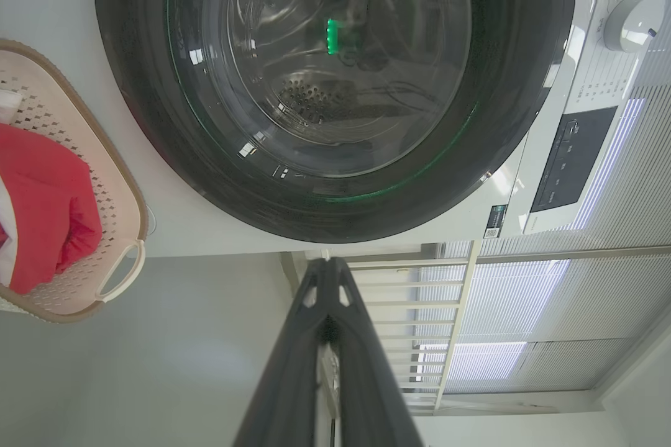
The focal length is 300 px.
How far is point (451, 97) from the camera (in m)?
0.354
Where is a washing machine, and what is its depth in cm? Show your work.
Pixel: (372, 123)
Endpoints: (141, 127), (616, 127)
Apparent size = 616 - 141 = 475 px
True size ≈ 61.3 cm
Distance = focal length × true size / apparent size = 300 × 61.3 / 475 = 38.7 cm
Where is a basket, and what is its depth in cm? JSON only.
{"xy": [2, 64], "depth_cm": 30.2}
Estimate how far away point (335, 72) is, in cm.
38.6
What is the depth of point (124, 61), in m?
0.317
